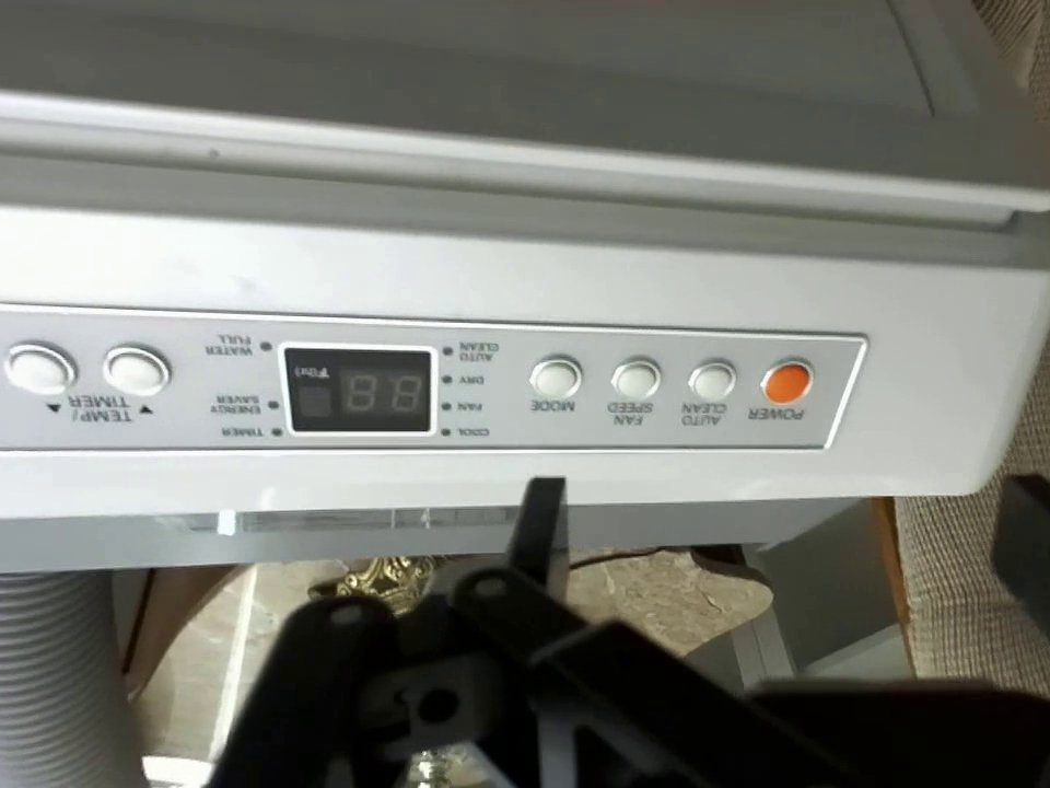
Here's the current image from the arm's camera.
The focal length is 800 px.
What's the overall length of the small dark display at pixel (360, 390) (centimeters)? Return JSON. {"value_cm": 3.9}
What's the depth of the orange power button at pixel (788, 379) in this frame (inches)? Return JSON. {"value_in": 10.4}
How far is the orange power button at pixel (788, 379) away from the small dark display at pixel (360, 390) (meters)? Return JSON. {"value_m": 0.134}
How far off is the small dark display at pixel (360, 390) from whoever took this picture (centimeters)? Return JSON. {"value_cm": 23.4}
